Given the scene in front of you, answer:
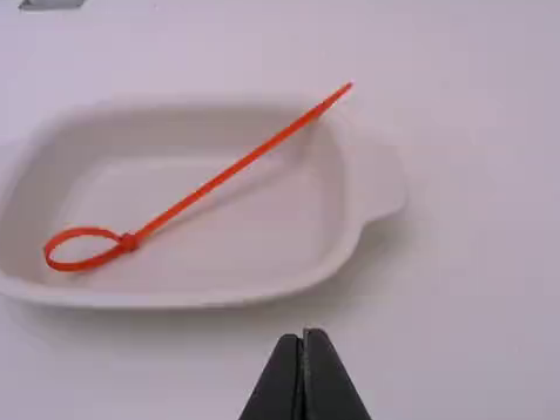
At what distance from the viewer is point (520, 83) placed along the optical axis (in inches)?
13.78

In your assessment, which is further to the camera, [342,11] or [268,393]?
[342,11]

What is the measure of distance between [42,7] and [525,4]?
48.6 cm

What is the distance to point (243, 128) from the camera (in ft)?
0.994

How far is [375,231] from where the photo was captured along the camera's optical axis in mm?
265

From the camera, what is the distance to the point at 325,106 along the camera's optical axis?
0.281 meters

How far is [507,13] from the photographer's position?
0.422m

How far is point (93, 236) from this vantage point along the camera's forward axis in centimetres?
27.4

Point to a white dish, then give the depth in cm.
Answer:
[376, 177], 24.9 cm

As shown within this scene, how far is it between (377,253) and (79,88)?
0.274m

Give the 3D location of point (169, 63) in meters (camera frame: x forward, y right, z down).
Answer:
(0.389, -0.093, -0.124)

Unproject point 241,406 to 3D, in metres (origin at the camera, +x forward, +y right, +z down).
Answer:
(0.209, -0.017, 0.087)

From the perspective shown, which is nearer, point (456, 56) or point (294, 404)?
point (294, 404)

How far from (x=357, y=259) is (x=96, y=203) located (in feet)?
0.536

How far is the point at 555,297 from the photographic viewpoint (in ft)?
0.765

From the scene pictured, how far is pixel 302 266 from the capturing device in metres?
0.252

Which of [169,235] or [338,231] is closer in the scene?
[338,231]

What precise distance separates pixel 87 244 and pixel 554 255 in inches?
10.40
